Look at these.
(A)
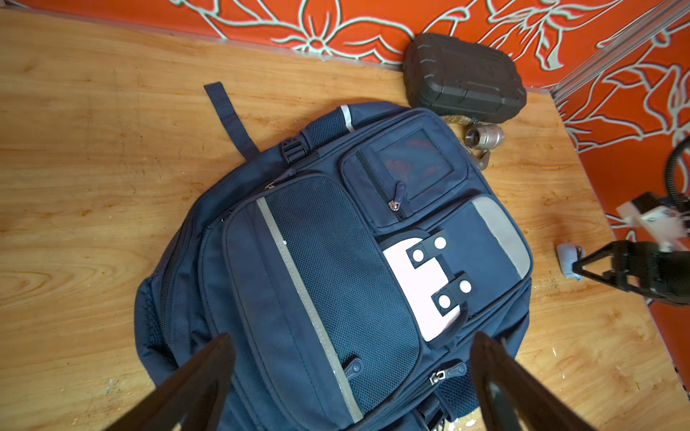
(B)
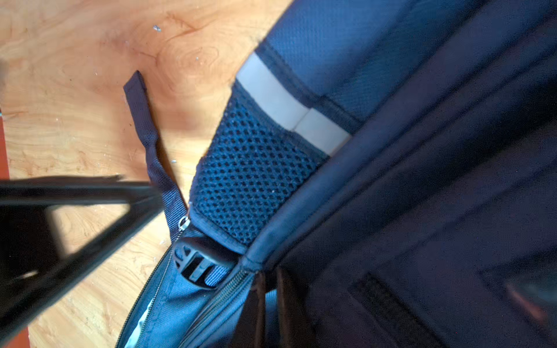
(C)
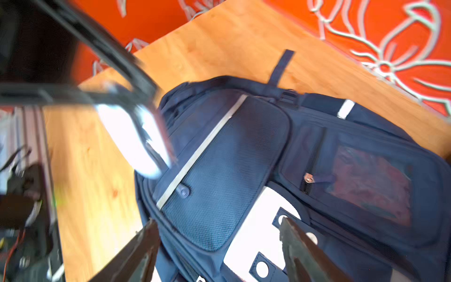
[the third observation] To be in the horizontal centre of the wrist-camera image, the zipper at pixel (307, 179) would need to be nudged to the left.
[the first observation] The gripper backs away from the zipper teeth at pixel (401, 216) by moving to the left.
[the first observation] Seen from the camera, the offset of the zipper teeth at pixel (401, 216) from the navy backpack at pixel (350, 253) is 6.8 cm right, 3.9 cm up and 4.6 cm forward.
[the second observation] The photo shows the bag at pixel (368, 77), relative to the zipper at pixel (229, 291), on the right.
